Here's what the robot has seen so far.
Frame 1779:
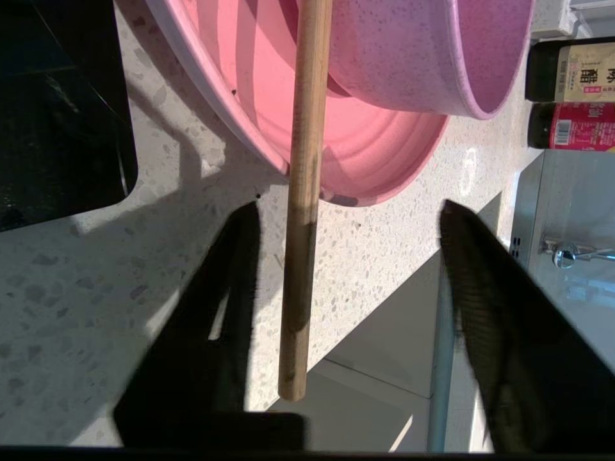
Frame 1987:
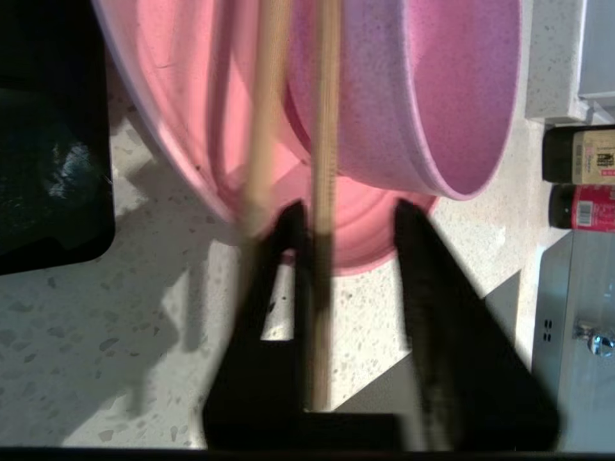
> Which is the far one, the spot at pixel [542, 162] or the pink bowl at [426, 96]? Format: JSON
{"value": "spot at pixel [542, 162]"}
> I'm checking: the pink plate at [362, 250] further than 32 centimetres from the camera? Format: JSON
{"value": false}
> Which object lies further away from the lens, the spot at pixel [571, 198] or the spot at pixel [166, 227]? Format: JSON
{"value": "spot at pixel [571, 198]"}
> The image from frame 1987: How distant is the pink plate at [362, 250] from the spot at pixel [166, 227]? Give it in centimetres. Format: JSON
{"value_cm": 8.0}
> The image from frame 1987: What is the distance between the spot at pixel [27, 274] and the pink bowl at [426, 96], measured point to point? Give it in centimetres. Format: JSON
{"value_cm": 16.3}
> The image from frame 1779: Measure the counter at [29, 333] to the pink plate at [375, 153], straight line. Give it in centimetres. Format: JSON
{"value_cm": 13.9}
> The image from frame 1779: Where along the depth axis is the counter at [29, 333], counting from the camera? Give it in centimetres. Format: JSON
{"value_cm": 9.1}
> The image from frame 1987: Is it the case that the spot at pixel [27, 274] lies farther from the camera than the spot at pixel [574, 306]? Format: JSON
{"value": false}
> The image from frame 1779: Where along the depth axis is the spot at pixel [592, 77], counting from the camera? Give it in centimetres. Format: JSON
{"value_cm": 42.8}
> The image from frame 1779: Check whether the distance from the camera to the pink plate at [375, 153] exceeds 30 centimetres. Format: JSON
{"value": false}
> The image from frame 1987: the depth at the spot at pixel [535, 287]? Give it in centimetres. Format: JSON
{"value_cm": 53.3}
